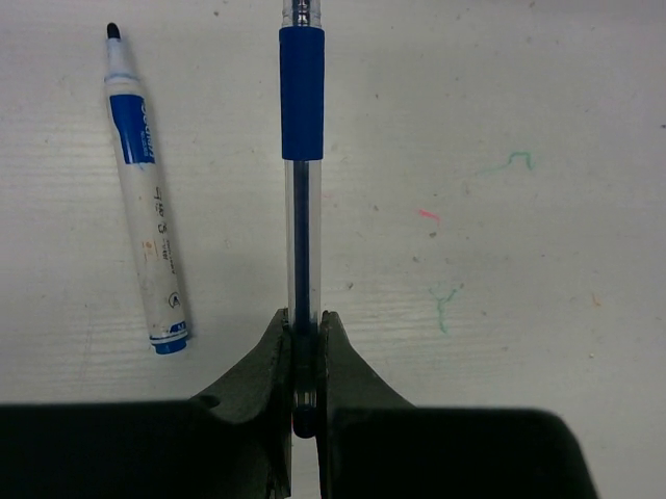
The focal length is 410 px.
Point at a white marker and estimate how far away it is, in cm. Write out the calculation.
Pixel: (132, 139)
Opposite edges: (112, 24), (171, 351)
Size in the image = sqrt((171 - 112)**2 + (351 - 24)**2) = 332 px
Real size ~ 13.7 cm
Distance from the camera = focal length * real size / size in the image = 410 * 13.7 / 332 = 16.9 cm
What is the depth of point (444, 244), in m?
0.209
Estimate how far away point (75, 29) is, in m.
0.168
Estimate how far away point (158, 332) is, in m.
0.168
